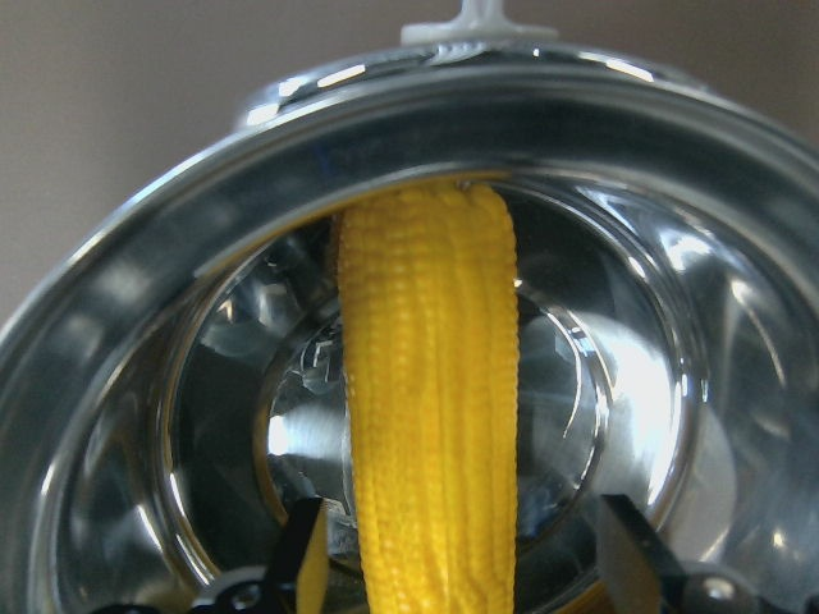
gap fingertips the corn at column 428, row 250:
2.9 in
